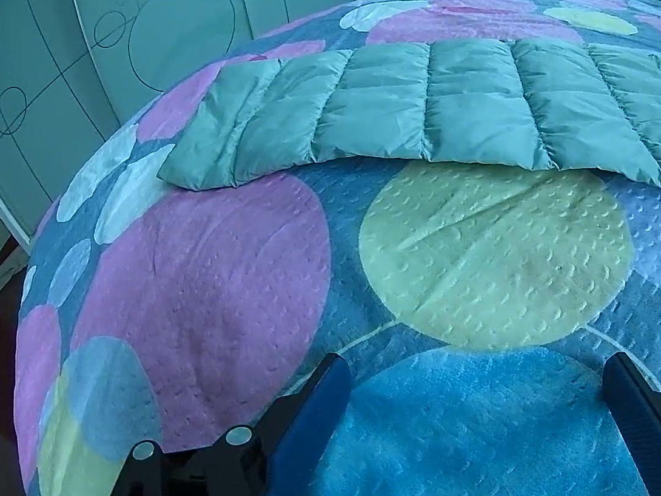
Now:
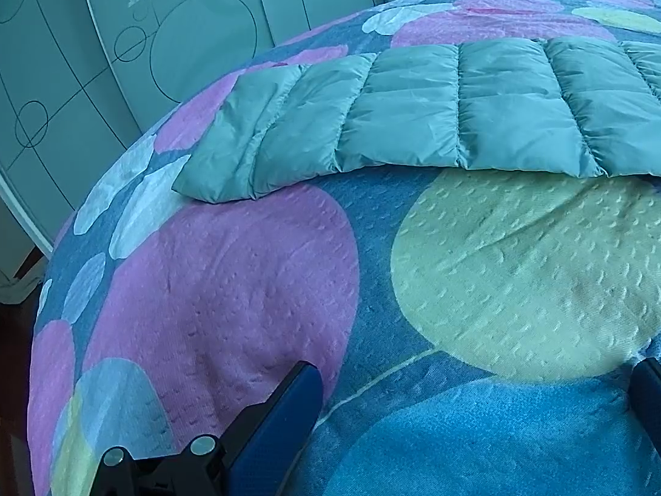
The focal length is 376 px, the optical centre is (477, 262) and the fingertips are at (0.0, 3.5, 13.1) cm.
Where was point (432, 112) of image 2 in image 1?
[401, 108]
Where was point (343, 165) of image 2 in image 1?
[318, 156]
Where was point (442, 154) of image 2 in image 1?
[408, 147]
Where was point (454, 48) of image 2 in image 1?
[426, 47]
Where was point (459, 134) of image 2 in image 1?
[424, 129]
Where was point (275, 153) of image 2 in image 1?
[255, 143]
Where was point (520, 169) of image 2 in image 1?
[478, 162]
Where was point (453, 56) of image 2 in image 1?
[424, 55]
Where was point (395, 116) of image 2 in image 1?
[367, 111]
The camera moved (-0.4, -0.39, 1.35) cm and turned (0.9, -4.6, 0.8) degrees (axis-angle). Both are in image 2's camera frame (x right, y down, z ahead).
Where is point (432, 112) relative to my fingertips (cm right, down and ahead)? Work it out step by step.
Same point in image 1: (401, 108)
Lens distortion: small
Corrected for the turn = (401, 108) rotated by (-0.9, 4.6, -0.8) degrees = (430, 118)
Parallax in y = 118 - 112 = 6 px, too small to triangulate
Estimated depth ≈ 15.9 cm
Right of the camera ≈ -2.1 cm
Down from the camera ≈ -6.8 cm
Offset = (right, down, depth) - fingertips = (-2.1, -6.8, 15.9) - (0.0, 3.5, 13.1) = (-2.1, -10.3, 2.8) cm
Would the fingertips close on that exact spot? no
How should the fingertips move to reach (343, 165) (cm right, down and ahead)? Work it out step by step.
Same point in image 1: (318, 156)
Lens distortion: too large to triangulate
Estimated depth ≈ 14.4 cm
Right of the camera ≈ -5.5 cm
Down from the camera ≈ -4.0 cm
Offset = (right, down, depth) - fingertips = (-5.5, -4.0, 14.4) - (0.0, 3.5, 13.1) = (-5.5, -7.5, 1.3) cm
Would the fingertips close on that exact spot? no
